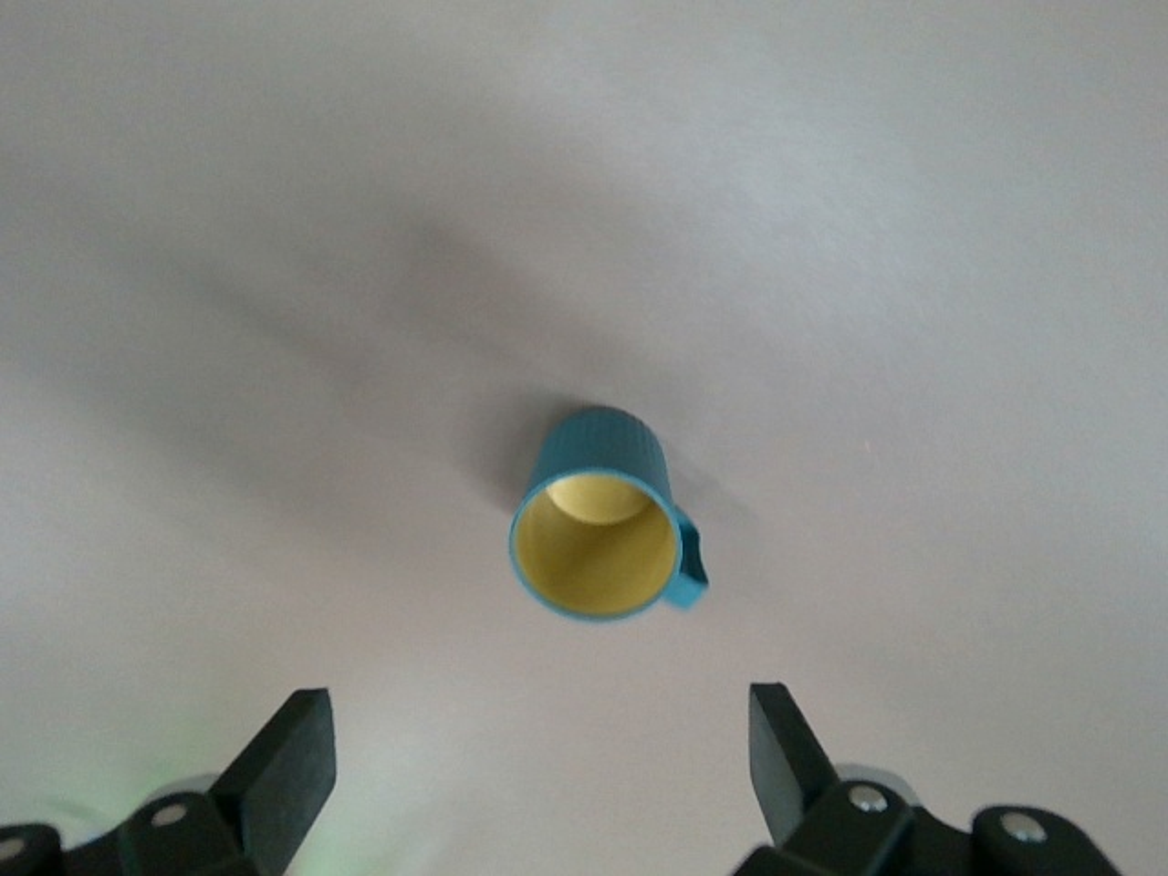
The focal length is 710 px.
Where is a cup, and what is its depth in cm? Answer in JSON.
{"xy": [603, 539], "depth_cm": 40.5}
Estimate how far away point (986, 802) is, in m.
0.487
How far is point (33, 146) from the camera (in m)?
0.369
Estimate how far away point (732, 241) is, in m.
0.363
